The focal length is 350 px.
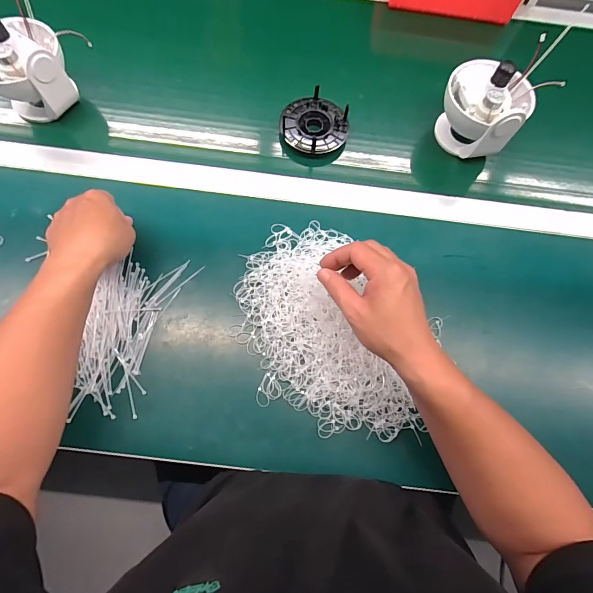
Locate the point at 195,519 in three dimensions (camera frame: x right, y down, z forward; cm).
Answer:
(-8.3, 18.3, 28.5)

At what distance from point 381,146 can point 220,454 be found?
48.2 centimetres

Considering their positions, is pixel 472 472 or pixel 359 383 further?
pixel 359 383

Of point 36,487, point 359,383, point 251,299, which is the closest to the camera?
point 36,487

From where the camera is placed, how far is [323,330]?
15.97 inches

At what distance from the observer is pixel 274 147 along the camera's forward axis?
20.75 inches

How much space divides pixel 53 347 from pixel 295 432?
0.259 metres

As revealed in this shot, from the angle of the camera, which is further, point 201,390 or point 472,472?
point 201,390

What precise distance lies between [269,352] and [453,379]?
20.3 cm

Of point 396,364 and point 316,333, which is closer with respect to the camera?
point 396,364

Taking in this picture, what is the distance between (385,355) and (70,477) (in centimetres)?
90.5

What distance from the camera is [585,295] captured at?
439 millimetres

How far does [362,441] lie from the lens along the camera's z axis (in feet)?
1.308

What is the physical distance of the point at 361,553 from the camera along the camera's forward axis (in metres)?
0.247

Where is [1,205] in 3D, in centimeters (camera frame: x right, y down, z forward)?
(-39.4, -12.2, 46.4)

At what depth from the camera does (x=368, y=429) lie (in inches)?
15.77

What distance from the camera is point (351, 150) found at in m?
0.522

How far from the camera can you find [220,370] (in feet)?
1.361

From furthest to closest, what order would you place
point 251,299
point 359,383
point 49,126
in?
point 49,126
point 251,299
point 359,383

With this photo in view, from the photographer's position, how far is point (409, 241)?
0.474m

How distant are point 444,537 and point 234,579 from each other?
170 mm

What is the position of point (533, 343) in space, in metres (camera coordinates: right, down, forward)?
(0.305, 0.060, 0.448)

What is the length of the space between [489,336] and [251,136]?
432 mm
